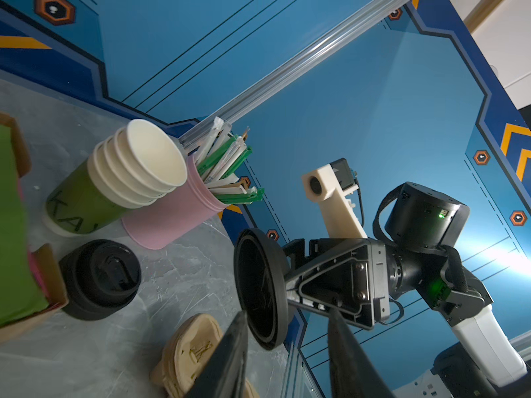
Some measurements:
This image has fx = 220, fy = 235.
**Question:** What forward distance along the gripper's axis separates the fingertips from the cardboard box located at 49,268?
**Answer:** That'd be 9.9 cm.

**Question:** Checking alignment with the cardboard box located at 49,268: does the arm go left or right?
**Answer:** Confirmed: left.

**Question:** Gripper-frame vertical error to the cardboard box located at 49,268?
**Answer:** The gripper should go 6.7 cm down.

